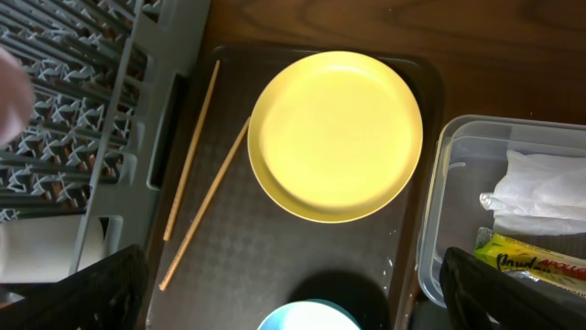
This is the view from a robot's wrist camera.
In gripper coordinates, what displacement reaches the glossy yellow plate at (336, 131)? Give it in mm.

In the end effector's own frame, reaching the glossy yellow plate at (336, 131) takes a move of 50 millimetres to the right, 35 millimetres down and 249 millimetres forward.

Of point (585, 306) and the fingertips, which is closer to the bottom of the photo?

Point (585, 306) is nearer the bottom of the photo than the fingertips.

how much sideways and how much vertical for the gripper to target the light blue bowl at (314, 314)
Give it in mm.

That's 24 millimetres to the right and 194 millimetres down.

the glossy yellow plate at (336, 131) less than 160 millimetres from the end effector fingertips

No

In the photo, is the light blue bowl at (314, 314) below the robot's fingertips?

Yes.

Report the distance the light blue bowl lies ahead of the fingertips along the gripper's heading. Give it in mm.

Approximately 139 millimetres.

